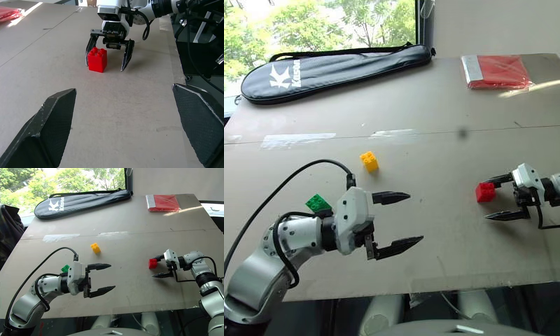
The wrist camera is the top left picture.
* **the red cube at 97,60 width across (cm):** 3.9
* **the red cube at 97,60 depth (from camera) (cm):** 27.2
